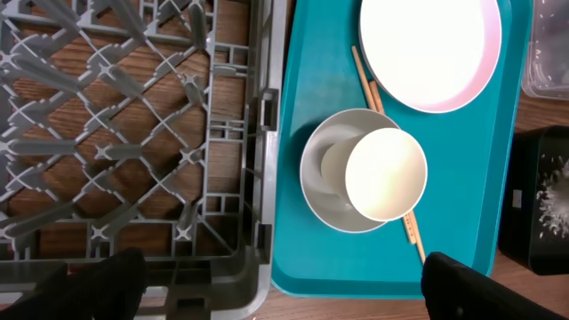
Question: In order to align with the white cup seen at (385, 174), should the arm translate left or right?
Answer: For the white cup seen at (385, 174), it's right.

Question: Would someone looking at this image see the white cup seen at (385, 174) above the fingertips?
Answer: Yes.

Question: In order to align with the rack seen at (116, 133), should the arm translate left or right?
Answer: For the rack seen at (116, 133), it's left.

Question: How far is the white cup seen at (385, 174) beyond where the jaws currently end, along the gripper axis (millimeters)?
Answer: Roughly 140 mm ahead of the tips.

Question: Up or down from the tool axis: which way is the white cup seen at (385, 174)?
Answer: Move down.

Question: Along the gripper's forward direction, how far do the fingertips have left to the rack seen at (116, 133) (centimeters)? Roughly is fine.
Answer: 17 cm or so.

